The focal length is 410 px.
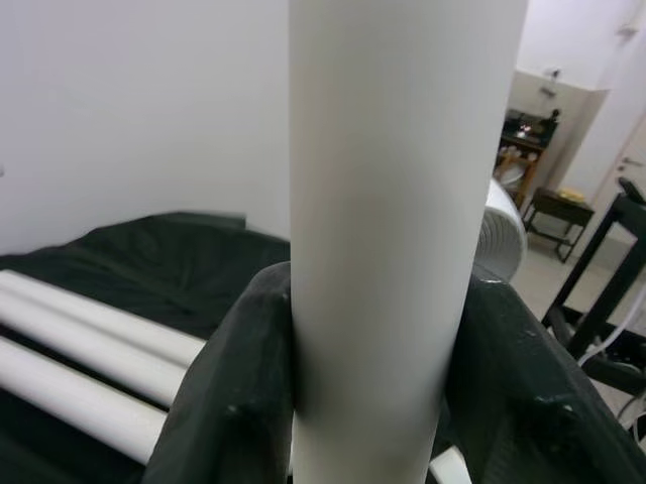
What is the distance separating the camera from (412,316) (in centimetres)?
6.3

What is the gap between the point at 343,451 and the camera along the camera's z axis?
78mm

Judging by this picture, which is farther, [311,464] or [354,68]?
[311,464]

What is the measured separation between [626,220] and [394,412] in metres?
1.119

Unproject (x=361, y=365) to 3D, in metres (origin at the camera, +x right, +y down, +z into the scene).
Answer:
(0.006, 0.020, 0.066)

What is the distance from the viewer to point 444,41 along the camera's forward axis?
0.053 m

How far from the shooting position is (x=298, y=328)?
0.069m

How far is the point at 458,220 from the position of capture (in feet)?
0.201

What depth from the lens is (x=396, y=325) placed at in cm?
6.3

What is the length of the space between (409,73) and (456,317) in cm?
3.9

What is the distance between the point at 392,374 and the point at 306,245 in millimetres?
25

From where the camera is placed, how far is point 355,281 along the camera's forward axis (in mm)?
62

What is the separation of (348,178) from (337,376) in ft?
0.108

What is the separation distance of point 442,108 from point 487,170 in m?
0.013

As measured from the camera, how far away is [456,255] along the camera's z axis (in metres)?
0.063

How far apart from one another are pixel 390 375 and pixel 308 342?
14 millimetres

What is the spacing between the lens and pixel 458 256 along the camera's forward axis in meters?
0.064

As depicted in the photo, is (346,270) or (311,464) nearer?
(346,270)

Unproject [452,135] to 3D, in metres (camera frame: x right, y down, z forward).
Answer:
(0.017, -0.015, 0.057)

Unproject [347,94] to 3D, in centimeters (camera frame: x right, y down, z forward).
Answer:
(0.3, -2.0, 5.6)
